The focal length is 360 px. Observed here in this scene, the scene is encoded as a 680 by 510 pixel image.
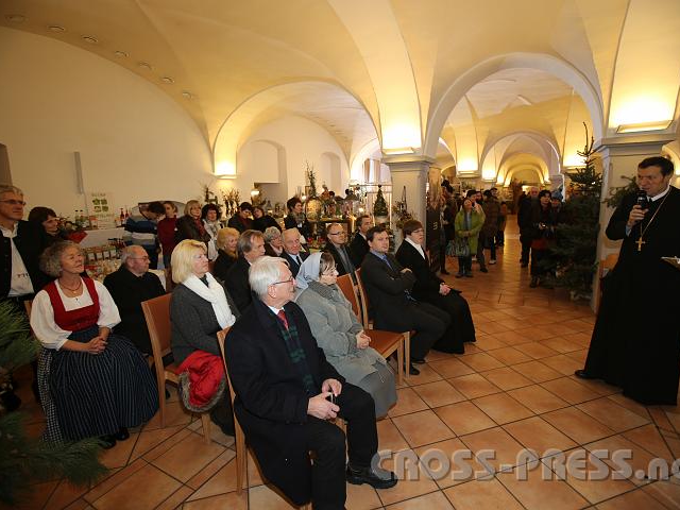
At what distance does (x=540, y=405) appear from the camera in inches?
118

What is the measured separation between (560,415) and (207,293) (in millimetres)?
2875

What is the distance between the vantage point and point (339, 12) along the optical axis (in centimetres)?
538

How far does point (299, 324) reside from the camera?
85.0 inches

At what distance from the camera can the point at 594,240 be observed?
5.49 m

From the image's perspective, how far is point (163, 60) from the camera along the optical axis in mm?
7318

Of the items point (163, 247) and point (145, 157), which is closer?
point (163, 247)

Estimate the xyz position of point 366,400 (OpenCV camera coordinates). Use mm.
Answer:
(159, 875, 2199)

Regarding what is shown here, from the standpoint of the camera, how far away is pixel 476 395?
10.4 feet

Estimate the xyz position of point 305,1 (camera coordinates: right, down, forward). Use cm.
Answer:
(-49, -365, 526)

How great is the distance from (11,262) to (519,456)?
4274mm

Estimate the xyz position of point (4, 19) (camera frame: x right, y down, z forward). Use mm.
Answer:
(-5221, -3670, 5753)

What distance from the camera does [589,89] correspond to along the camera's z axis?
206 inches

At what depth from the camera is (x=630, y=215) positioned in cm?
275

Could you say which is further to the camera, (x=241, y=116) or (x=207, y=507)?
(x=241, y=116)

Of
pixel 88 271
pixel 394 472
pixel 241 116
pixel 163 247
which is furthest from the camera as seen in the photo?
pixel 241 116

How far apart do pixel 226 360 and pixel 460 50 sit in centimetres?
613

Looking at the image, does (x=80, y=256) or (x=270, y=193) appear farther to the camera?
(x=270, y=193)

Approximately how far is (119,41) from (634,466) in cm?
910

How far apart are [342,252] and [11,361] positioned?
3401 mm

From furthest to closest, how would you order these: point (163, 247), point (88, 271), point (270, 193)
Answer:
point (270, 193) > point (163, 247) > point (88, 271)

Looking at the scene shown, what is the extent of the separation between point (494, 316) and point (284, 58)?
605cm

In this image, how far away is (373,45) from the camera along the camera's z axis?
591 cm
